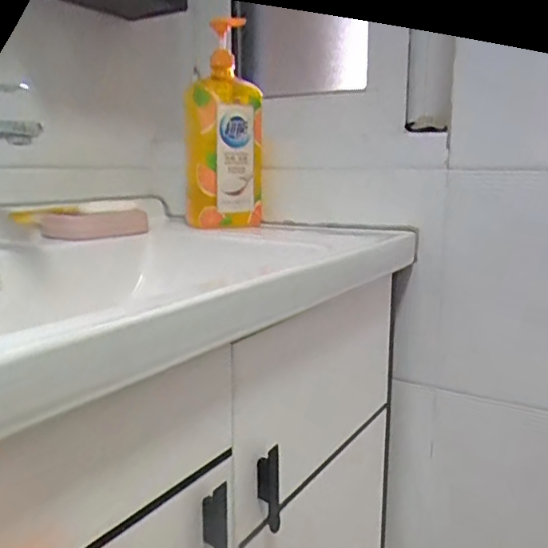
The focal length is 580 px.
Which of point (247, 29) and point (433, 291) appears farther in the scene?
point (247, 29)

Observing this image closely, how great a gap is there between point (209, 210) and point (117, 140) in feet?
1.15

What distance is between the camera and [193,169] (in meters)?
0.84

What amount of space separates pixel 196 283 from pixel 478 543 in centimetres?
59.0

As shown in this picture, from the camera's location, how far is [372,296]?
74.3 centimetres

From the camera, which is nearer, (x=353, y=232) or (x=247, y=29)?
(x=353, y=232)

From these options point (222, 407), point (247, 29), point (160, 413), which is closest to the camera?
point (160, 413)

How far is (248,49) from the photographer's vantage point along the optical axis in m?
1.22

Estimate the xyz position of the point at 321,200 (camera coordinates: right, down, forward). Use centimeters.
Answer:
(8.4, -13.0, 103.1)

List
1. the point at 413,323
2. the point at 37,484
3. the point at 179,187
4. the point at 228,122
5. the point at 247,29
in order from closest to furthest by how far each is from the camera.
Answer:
the point at 37,484
the point at 228,122
the point at 413,323
the point at 179,187
the point at 247,29

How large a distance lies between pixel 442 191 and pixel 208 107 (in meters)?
0.37

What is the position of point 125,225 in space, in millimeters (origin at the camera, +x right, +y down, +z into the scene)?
(-217, -71, 848)

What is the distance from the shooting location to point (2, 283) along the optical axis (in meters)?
0.65

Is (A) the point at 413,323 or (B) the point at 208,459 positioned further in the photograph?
(A) the point at 413,323

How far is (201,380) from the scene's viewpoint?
1.481 feet

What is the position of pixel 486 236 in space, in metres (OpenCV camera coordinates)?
(0.360, -0.064, 0.987)

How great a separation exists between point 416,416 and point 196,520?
0.49 metres

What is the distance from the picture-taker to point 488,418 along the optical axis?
833mm

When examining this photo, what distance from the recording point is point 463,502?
88.7 centimetres

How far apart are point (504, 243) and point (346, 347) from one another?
1.400ft

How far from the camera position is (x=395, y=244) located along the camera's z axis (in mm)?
735

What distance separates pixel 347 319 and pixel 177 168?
1.545 feet

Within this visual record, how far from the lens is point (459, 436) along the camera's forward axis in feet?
2.81
